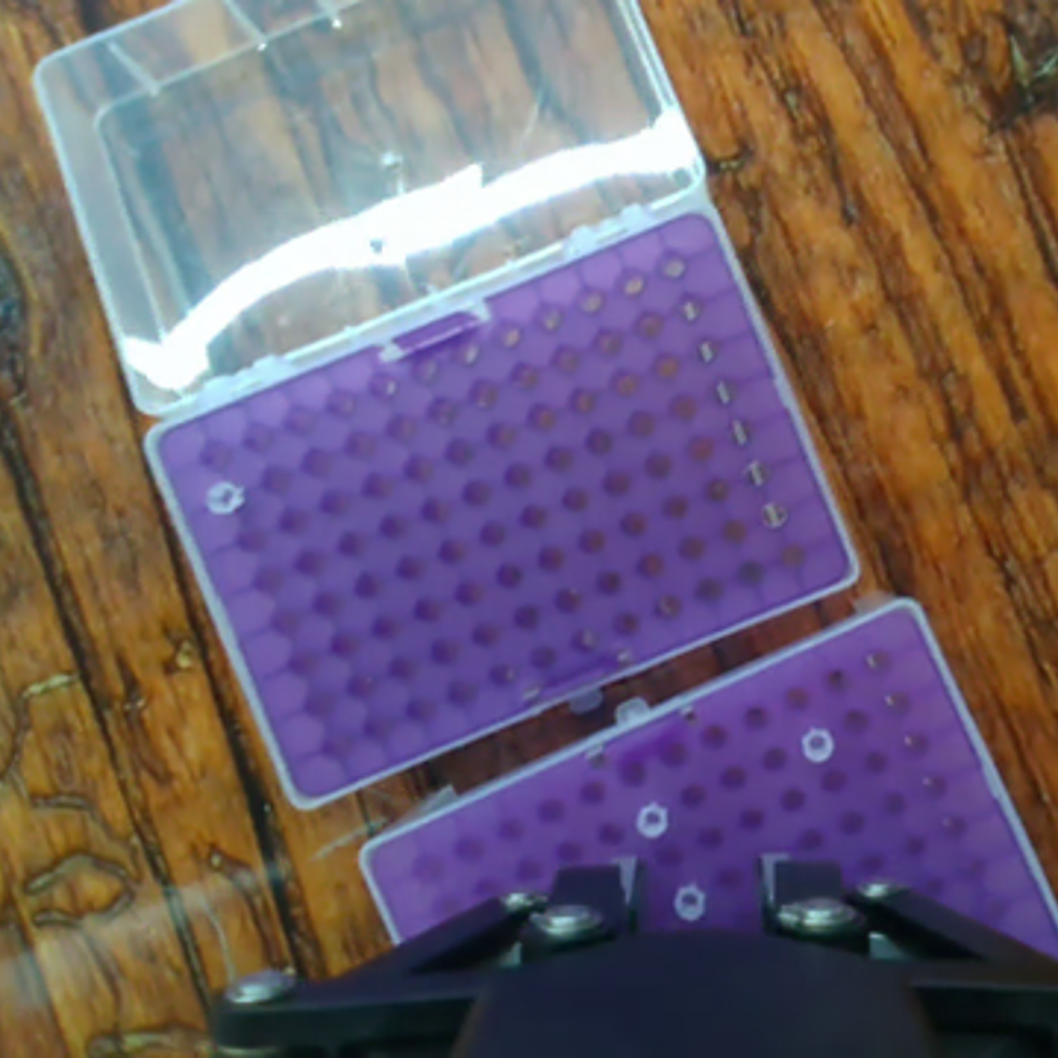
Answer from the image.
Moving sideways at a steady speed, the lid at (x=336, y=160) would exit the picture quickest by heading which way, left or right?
left
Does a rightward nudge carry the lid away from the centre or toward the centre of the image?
toward the centre
